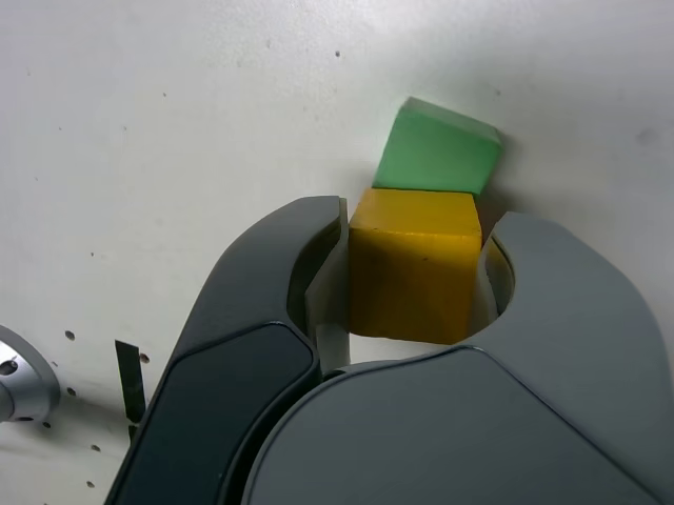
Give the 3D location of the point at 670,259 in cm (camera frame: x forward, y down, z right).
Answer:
(18.5, 0.3, 15.3)

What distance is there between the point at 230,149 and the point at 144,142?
0.052 metres

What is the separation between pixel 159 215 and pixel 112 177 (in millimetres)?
35

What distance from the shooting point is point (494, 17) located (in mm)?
161

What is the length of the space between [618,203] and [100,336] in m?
0.342

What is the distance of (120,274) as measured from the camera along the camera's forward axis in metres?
0.277

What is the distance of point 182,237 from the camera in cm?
25.0

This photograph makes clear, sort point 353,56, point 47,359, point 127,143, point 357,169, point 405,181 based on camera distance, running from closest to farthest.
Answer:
point 405,181 < point 353,56 < point 357,169 < point 127,143 < point 47,359

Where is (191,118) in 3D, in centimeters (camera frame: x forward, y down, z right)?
(21.3, -7.0, -7.4)

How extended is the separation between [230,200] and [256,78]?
2.64 inches

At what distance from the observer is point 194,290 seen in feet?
0.874

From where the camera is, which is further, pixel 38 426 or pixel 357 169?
pixel 38 426

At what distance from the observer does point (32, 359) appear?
0.334 meters

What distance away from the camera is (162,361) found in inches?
12.05

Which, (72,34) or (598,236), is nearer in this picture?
(598,236)

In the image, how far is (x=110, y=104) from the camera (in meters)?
0.222

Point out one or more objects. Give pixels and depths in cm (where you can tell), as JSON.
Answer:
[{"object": "yellow cube", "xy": [413, 265]}, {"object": "green cube", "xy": [436, 150], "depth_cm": 15.1}]

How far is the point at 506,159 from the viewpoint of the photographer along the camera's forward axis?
0.184 m
